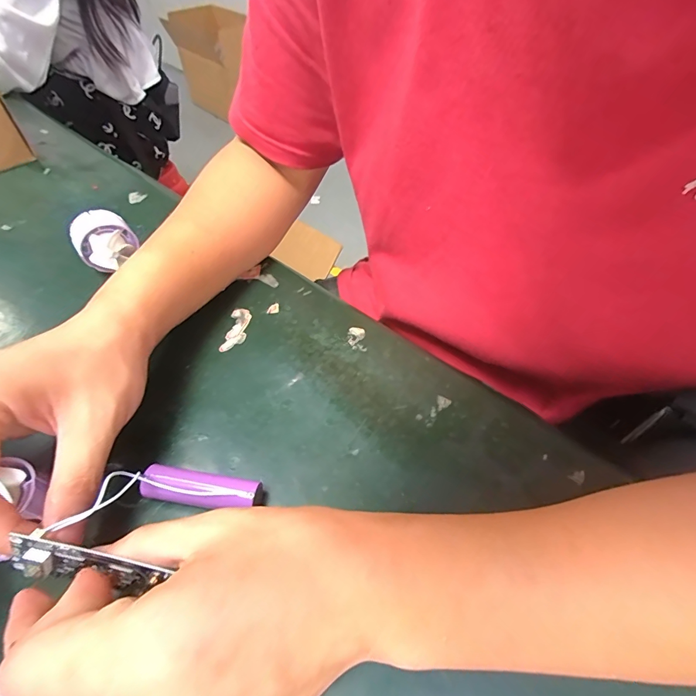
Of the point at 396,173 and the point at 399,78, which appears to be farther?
the point at 396,173

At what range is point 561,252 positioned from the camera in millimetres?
222

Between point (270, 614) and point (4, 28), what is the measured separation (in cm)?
83.3

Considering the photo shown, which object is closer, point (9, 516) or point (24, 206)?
point (9, 516)

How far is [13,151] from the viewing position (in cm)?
43.8

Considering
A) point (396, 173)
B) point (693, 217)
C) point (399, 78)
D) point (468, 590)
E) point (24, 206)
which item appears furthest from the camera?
point (24, 206)

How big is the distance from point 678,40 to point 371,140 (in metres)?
0.176

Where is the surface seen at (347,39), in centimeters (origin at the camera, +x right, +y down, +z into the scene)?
(0.0, -19.8, 24.0)

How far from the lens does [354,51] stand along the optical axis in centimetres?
24.3

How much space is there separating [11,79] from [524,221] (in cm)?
78.4

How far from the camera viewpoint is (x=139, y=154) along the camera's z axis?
0.896m

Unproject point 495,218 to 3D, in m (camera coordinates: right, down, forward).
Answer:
(0.096, -0.085, 0.244)

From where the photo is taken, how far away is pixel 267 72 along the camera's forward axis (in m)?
0.288

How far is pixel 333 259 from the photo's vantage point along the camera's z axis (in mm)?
914

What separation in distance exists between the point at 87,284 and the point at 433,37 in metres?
0.338

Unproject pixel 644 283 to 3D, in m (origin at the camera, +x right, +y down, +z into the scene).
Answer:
(0.156, -0.034, 0.196)

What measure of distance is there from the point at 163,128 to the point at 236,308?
35.70 inches

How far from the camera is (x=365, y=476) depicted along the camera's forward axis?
0.751 feet

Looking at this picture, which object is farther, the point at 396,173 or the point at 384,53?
the point at 396,173

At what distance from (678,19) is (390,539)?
0.227 m

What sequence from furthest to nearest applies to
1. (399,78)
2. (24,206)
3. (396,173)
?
(24,206)
(396,173)
(399,78)

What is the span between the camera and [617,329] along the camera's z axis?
0.218m

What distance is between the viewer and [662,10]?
14.0cm
